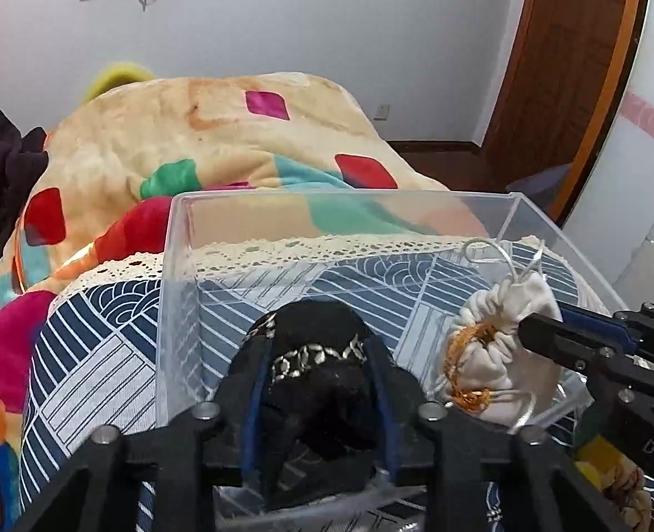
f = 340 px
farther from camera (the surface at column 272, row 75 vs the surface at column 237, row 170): The surface at column 272, row 75
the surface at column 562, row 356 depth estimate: 11.6 cm
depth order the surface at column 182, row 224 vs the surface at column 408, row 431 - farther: The surface at column 182, row 224
